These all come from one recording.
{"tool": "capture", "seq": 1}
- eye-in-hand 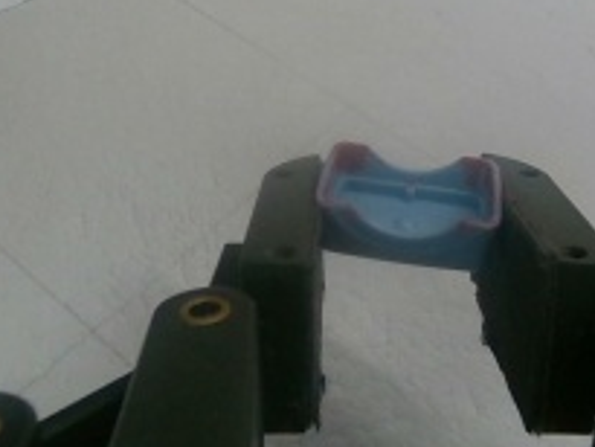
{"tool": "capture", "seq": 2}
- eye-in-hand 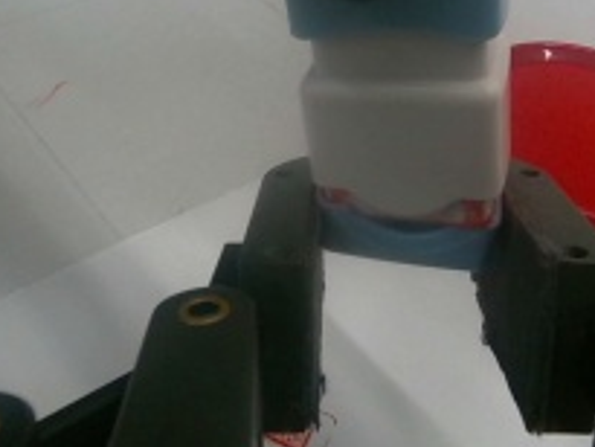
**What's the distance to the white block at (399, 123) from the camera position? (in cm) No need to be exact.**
8 centimeters

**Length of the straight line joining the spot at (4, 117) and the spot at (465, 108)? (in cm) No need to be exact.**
14 centimeters

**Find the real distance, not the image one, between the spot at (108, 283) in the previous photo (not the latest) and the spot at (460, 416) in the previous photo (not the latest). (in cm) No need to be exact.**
8 centimeters

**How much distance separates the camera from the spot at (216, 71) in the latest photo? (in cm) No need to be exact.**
19 centimeters

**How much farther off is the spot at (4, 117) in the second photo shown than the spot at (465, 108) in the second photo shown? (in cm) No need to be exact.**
10 centimeters

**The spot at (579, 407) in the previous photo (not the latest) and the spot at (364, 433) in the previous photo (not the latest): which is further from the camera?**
the spot at (364, 433) in the previous photo (not the latest)

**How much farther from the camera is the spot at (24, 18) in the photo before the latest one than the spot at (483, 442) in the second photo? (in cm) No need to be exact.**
6 centimeters

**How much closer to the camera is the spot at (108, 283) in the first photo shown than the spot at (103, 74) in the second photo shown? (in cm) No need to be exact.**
5 centimeters

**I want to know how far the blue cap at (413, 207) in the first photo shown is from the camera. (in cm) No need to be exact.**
8 centimeters

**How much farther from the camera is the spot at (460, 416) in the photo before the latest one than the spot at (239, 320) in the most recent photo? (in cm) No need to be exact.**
6 centimeters

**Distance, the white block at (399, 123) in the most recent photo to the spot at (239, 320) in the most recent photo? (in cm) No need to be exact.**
3 centimeters

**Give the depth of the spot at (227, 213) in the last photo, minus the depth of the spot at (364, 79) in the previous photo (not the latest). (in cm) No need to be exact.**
-3 centimeters

